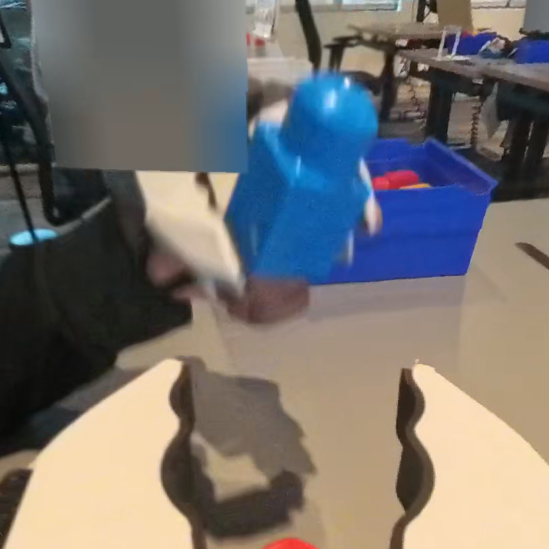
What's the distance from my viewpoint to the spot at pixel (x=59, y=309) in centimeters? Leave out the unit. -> 34.7
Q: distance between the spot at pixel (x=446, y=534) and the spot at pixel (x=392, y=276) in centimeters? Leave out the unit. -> 56.7
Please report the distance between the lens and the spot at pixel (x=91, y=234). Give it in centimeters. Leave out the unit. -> 34.6
